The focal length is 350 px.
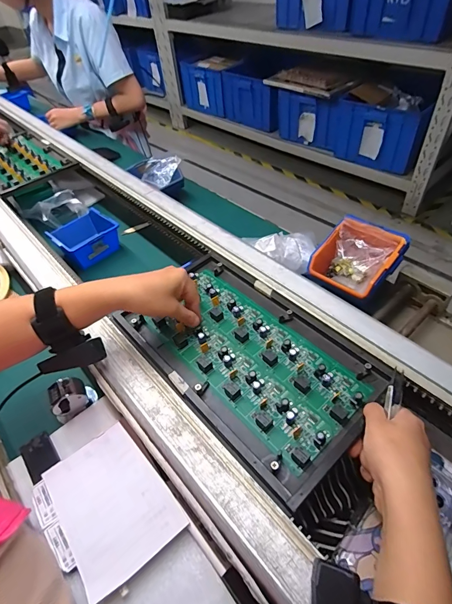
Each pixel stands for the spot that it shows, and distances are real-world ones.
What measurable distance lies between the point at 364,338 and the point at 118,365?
0.31 metres

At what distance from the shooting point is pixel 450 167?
2225mm

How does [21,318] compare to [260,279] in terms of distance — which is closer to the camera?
[21,318]

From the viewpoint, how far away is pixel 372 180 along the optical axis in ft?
6.94

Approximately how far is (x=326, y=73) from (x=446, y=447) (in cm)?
234.0

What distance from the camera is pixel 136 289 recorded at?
0.39 m

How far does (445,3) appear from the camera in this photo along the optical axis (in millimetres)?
1475

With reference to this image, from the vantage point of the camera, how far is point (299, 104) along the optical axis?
2.18 m

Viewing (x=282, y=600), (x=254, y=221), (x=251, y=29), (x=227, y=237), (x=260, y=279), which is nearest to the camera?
(x=282, y=600)

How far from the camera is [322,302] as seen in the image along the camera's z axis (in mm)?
474

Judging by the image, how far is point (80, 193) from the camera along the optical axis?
0.98 meters

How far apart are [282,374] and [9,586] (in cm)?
30.0

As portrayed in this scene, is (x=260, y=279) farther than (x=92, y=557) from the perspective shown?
Yes

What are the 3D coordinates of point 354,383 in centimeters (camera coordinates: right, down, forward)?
(14.8, 9.3, 39.6)

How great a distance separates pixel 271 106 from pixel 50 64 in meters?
1.57

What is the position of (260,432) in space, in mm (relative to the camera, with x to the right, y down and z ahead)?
(37, 138, 368)

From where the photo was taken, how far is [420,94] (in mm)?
1868

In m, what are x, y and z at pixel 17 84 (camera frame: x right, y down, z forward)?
(-0.924, -0.963, 1.531)

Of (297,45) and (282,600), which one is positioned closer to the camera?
(282,600)

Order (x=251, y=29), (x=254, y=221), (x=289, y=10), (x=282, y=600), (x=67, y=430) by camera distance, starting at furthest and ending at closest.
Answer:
(x=251, y=29) → (x=289, y=10) → (x=254, y=221) → (x=67, y=430) → (x=282, y=600)

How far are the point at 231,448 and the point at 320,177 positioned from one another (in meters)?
2.42

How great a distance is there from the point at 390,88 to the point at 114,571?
95.36 inches

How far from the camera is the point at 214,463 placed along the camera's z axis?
0.34 meters
